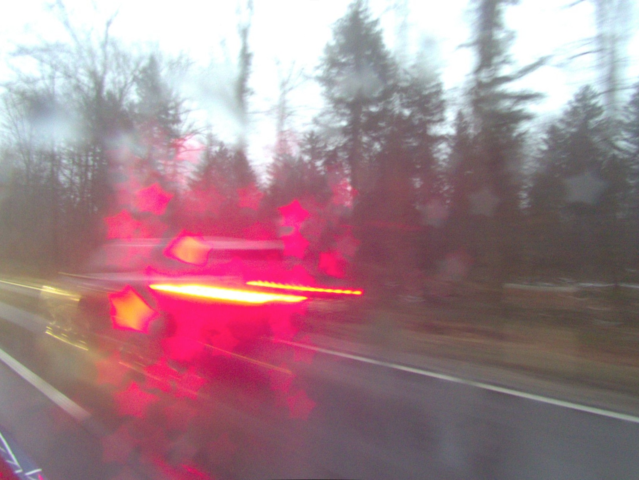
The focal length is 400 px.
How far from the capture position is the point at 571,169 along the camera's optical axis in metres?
12.3

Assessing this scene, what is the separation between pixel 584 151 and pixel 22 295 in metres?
20.0

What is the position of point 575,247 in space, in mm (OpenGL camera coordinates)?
(6886, -200, -10771)

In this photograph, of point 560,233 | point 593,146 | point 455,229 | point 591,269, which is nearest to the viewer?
point 591,269

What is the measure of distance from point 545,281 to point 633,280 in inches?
357

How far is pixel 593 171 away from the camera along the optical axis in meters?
12.1

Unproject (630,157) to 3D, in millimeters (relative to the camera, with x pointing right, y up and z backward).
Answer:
(10065, 2608, -12978)

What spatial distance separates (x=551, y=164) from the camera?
500 inches

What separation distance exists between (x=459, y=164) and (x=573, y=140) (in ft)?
14.8

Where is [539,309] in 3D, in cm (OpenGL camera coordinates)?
(267, -82, -485)

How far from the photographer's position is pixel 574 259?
35.0 feet

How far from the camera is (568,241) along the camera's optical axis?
12.3 m

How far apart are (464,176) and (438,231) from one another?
2512mm

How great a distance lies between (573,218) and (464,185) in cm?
528

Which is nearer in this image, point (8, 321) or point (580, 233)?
point (8, 321)

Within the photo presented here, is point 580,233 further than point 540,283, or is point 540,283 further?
point 580,233

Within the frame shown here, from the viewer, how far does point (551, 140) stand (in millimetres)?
12790

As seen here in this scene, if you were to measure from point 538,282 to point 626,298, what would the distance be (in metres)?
10.8

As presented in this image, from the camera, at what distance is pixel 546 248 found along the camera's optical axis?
41.1 feet

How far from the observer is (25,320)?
8.41m

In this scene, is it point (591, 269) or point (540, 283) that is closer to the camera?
point (540, 283)

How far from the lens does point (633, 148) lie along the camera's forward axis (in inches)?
505

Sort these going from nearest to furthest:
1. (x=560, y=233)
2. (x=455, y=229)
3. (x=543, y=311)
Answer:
(x=543, y=311) < (x=560, y=233) < (x=455, y=229)
